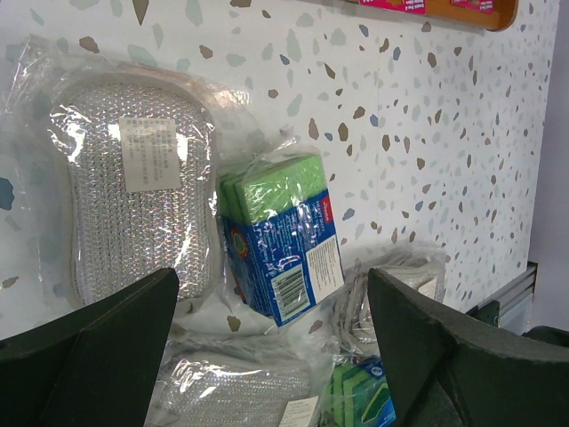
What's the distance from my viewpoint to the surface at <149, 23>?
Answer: ~23.3 centimeters.
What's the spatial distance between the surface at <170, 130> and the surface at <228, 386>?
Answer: ~18.6 centimeters.
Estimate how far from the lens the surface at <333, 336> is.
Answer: ~40.2 centimeters.
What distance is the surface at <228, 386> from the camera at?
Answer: ~25.5 centimeters.
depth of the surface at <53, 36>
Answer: ~20.4 centimeters.
